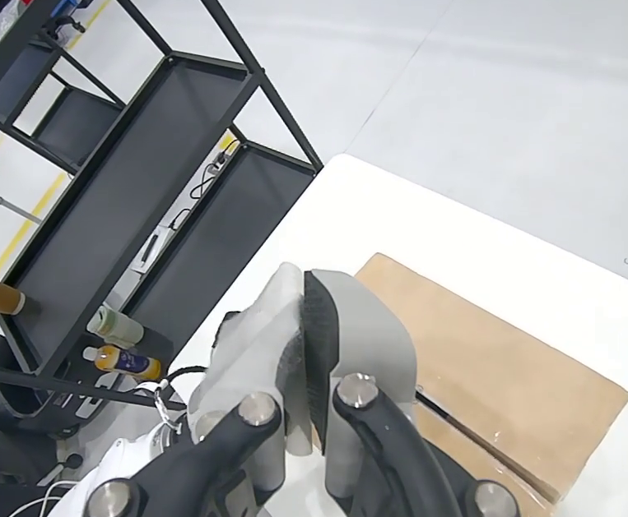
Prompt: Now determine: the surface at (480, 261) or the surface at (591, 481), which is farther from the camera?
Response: the surface at (480, 261)

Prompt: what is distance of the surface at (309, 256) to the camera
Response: 77 cm

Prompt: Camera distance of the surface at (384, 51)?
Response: 186 cm

